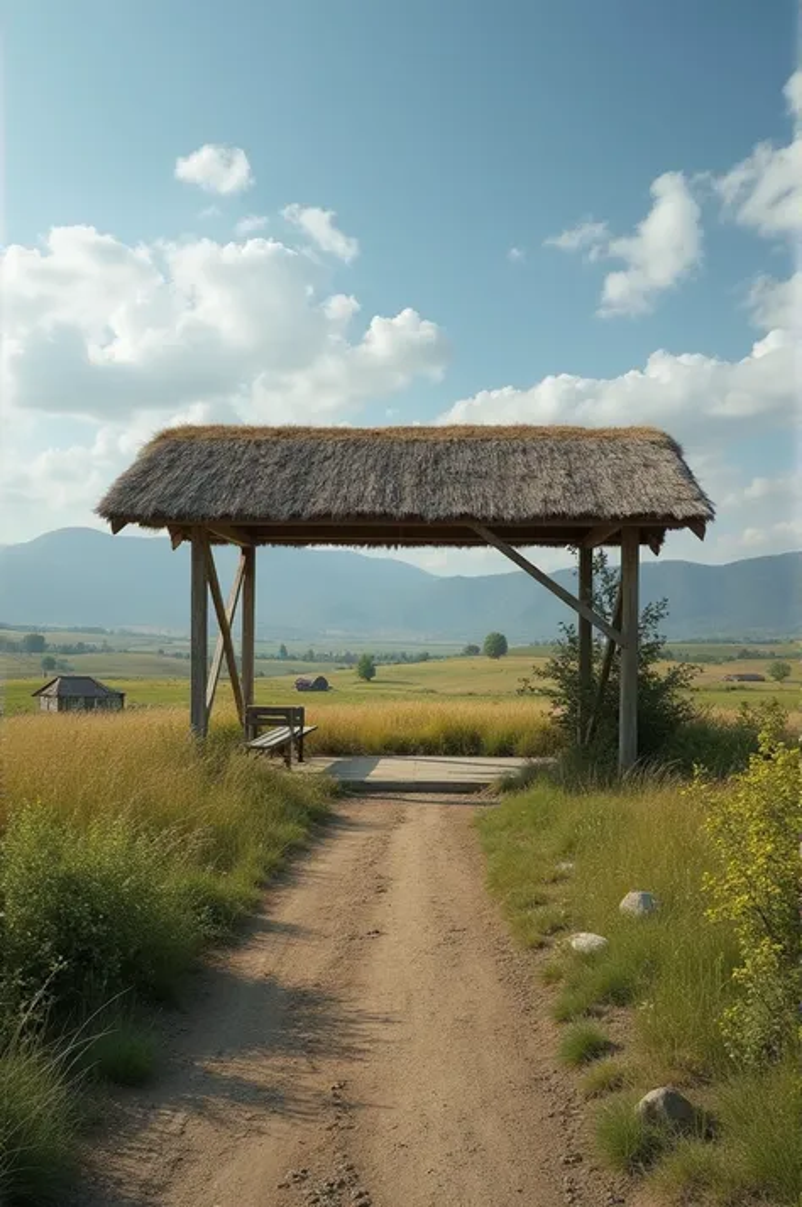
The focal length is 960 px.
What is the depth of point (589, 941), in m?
5.281
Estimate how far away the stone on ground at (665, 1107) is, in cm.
346.7
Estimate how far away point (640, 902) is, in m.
5.426
